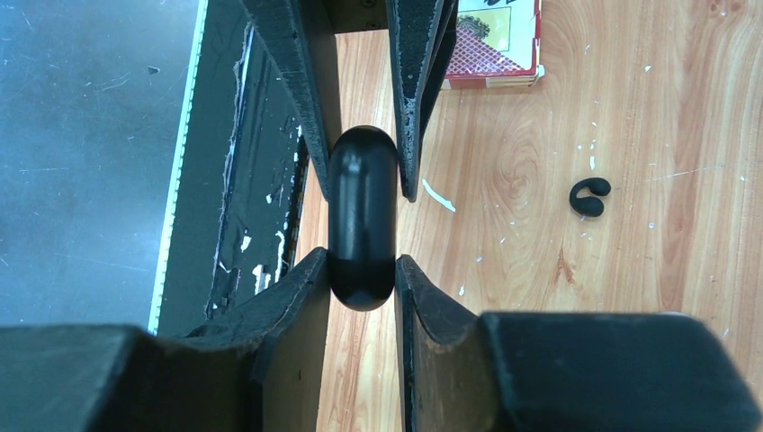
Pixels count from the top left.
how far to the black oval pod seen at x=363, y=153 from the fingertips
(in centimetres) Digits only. 4.3
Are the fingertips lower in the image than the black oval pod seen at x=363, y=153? yes
